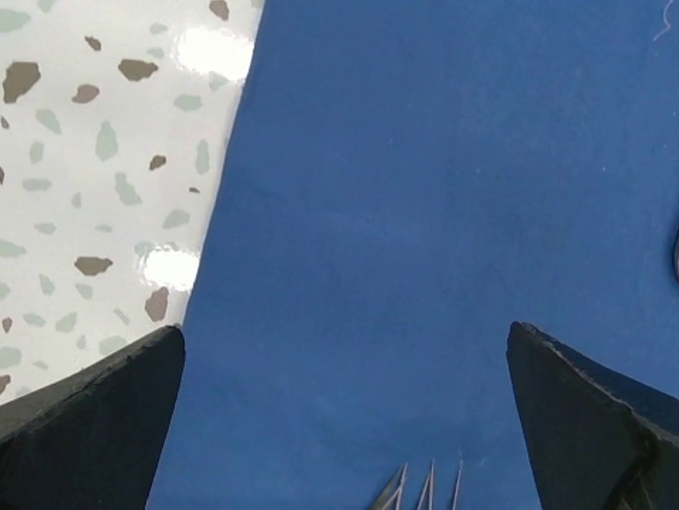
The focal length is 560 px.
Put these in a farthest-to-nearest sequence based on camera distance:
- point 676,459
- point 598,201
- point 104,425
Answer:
point 598,201, point 104,425, point 676,459

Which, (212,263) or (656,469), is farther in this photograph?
(212,263)

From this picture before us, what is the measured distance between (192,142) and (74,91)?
0.063 metres

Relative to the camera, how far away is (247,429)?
326 mm

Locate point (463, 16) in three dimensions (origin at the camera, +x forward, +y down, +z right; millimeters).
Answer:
(274, -122, 63)

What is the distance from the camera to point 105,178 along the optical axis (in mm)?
297

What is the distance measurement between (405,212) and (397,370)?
91 millimetres

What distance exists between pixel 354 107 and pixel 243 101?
57mm

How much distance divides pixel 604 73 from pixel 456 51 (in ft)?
0.263

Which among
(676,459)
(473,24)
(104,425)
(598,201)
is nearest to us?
(676,459)

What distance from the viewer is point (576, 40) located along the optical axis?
0.276 meters

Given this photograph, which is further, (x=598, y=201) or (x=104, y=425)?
(x=598, y=201)

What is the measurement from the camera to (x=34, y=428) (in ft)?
0.285

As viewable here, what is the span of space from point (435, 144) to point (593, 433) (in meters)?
0.216

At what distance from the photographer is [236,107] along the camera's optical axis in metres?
0.289

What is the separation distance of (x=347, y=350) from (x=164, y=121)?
0.515 feet

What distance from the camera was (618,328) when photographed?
0.313 meters

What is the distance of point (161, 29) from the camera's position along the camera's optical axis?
0.279 meters

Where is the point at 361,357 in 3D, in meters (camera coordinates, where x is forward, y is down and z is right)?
(0.315, 0.058, 0.013)

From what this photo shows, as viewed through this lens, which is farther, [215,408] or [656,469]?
[215,408]

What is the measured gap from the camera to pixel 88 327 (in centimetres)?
31.7

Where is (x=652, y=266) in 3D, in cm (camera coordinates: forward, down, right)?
(30.5, 0.7, 18.0)

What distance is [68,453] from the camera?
0.310 ft
